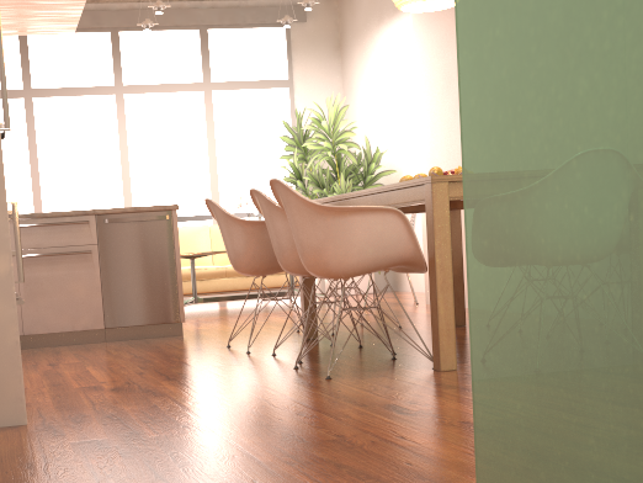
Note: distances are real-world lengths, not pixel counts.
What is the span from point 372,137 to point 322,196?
92 cm

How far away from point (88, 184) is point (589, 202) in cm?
1101

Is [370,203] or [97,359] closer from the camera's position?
[370,203]

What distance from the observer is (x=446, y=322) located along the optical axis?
4.59 metres

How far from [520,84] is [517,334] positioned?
1.43ft

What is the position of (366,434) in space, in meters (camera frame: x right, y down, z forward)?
(0.13, 0.57, 3.19)

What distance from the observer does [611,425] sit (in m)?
1.71

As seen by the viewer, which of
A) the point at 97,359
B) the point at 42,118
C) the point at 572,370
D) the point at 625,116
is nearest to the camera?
the point at 625,116

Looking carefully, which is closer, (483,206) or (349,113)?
(483,206)

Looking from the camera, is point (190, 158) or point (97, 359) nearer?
point (97, 359)

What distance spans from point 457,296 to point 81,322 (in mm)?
2498

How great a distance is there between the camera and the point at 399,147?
37.9ft

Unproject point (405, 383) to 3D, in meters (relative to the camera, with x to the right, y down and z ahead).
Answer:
(0.33, 0.56, 4.27)

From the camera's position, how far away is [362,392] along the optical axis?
4.09m

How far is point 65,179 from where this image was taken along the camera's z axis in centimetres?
1223

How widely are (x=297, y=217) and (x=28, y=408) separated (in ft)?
4.58

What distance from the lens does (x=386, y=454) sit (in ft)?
9.44

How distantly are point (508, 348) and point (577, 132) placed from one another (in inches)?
17.6

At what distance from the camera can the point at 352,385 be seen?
14.2ft

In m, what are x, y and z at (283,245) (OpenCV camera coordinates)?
(-0.19, 0.02, 5.37)

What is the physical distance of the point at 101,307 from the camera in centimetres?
728

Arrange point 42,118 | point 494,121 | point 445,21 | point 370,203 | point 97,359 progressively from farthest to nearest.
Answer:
1. point 42,118
2. point 445,21
3. point 97,359
4. point 370,203
5. point 494,121

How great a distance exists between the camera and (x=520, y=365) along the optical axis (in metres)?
1.98
